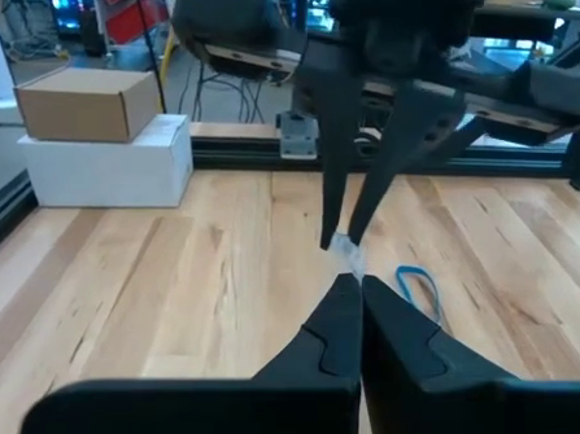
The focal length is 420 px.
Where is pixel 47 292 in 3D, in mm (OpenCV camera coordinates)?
(-213, 67, 384)

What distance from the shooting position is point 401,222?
0.493 metres

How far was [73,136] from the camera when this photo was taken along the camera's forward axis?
45.6 cm

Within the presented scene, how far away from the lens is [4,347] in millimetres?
332

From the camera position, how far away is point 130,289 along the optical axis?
0.389 m

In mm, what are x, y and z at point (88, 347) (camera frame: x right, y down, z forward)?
(-154, 101, 332)

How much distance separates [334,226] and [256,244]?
0.880 ft

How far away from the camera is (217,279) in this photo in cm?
40.3

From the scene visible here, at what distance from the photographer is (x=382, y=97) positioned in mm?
199

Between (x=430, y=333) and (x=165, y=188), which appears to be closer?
(x=430, y=333)

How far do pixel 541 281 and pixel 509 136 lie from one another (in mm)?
256

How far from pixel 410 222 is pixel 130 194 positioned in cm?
32.7

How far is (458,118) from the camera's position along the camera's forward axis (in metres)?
0.174

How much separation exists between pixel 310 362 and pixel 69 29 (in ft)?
13.649

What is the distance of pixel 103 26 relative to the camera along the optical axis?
10.677 feet

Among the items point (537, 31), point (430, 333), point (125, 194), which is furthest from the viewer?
point (537, 31)

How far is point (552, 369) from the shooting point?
1.029 feet

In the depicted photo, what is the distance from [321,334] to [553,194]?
0.609 m

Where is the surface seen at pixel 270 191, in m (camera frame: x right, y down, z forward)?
(-0.024, -0.033, 0.547)

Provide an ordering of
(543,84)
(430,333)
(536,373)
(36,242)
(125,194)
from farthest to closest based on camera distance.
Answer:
(125,194) → (36,242) → (536,373) → (543,84) → (430,333)

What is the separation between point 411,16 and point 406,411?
0.161m

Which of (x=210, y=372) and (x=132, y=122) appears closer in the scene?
(x=210, y=372)

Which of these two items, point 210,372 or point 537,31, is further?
point 537,31
